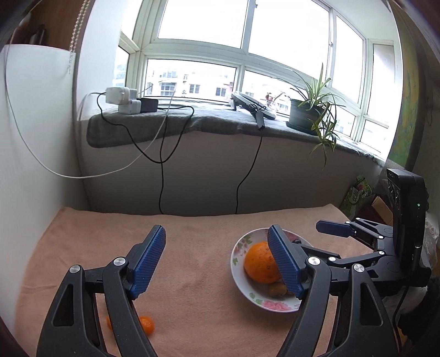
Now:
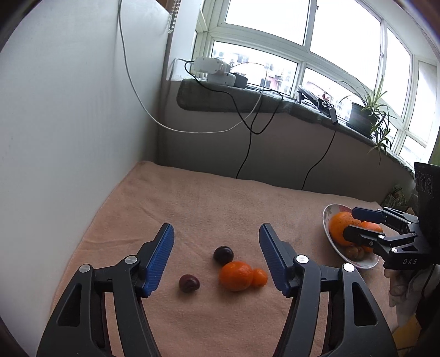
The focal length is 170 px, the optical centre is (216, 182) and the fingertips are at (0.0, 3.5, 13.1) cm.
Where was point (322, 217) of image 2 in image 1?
[233, 251]
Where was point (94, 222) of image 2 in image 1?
[28, 270]
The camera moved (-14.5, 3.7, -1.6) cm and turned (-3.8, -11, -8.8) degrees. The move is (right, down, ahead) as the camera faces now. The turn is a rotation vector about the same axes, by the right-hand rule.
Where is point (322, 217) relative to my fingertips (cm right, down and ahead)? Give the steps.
Same point in image 1: (233, 251)
Lens distortion: too large to triangulate
Depth ~ 27.4 cm
Right of the camera ~ 20.3 cm
Down from the camera ~ 6.6 cm
From the fingertips = (right, down, depth) - fingertips = (20.3, 6.6, 27.4) - (0.0, 3.5, 13.1) = (20.3, 3.1, 14.3) cm
Between the fingers? no
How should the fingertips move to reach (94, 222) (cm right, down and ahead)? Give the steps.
Same point in image 1: (28, 270)
Lens distortion: too large to triangulate
Depth ~ 20.4 cm
Right of the camera ~ -18.6 cm
Down from the camera ~ 6.0 cm
From the fingertips = (right, down, depth) - fingertips = (-18.6, 6.0, 20.4) - (0.0, 3.5, 13.1) = (-18.6, 2.5, 7.3) cm
Between the fingers? no
